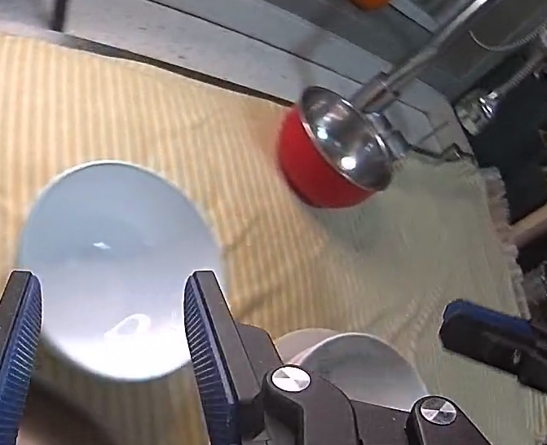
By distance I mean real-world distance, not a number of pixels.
[request] how far the spot at pixel (90, 13) from the spot at pixel (215, 81)
[reply] Approx. 14.3 centimetres
[request] Need to know if the spot at pixel (90, 13) is further from the camera than the spot at pixel (147, 287). Return a boolean.
[reply] True
[request] How far are the spot at pixel (341, 343) and the spot at pixel (171, 251) from each other?
[reply] Approx. 13.1 centimetres
[request] Looking at this photo, what's the depth of the spot at pixel (540, 240)?
[reply] Approx. 76.6 centimetres
[request] Say the depth of the spot at pixel (34, 80).
[reply] Approx. 30.4 centimetres
[request] please estimate depth for the spot at pixel (215, 81)
[reply] Approx. 49.2 centimetres
[request] How far off is the spot at pixel (341, 343) from whoever took this picture?
[reply] Approx. 32.2 centimetres
[request] Find the distance between the spot at pixel (171, 251) and the camera.
[reply] Approx. 27.0 centimetres
